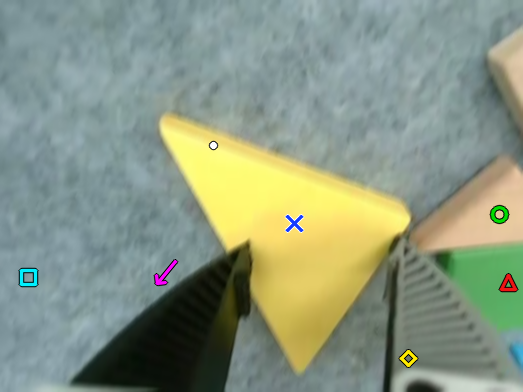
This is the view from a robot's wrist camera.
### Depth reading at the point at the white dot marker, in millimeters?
~106 mm

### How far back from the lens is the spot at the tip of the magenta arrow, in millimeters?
~134 mm

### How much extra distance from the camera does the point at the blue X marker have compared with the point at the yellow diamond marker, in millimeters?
~38 mm

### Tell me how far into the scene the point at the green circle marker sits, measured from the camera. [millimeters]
~117 mm

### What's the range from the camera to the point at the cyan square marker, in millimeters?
~129 mm

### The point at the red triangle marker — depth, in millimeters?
~131 mm

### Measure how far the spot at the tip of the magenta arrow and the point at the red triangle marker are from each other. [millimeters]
~103 mm

